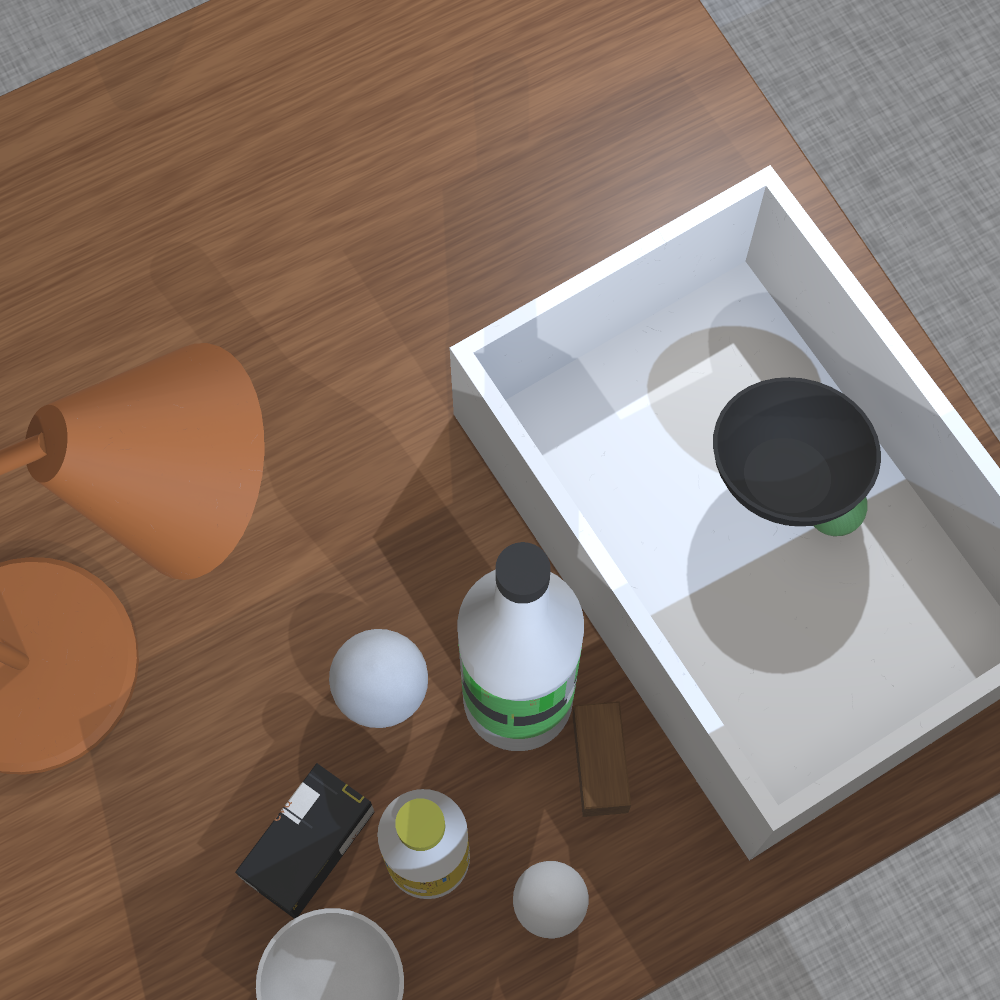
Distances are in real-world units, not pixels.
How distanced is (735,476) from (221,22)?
0.553m

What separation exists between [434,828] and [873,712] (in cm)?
33.9

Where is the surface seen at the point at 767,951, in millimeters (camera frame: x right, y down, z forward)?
(305, 515, 2176)

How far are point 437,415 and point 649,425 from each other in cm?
15.4

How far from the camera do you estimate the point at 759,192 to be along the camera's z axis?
131.8 centimetres

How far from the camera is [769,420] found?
133.5 cm

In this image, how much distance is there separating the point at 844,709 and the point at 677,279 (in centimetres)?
32.8

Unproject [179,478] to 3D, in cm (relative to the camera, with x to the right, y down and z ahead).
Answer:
(-16.4, -1.1, 97.7)

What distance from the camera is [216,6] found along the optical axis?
4.923ft

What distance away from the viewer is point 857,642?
1327 millimetres

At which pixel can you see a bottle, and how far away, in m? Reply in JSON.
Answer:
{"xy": [519, 650], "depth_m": 1.104}

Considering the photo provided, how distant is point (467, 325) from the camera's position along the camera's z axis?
141.0 cm

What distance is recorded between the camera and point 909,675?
4.329ft

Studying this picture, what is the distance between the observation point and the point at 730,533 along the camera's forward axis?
1354 mm

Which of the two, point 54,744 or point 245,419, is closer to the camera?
point 245,419

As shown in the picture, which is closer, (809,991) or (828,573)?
(828,573)

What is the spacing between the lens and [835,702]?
1.313m

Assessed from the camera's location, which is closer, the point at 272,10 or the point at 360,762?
the point at 360,762
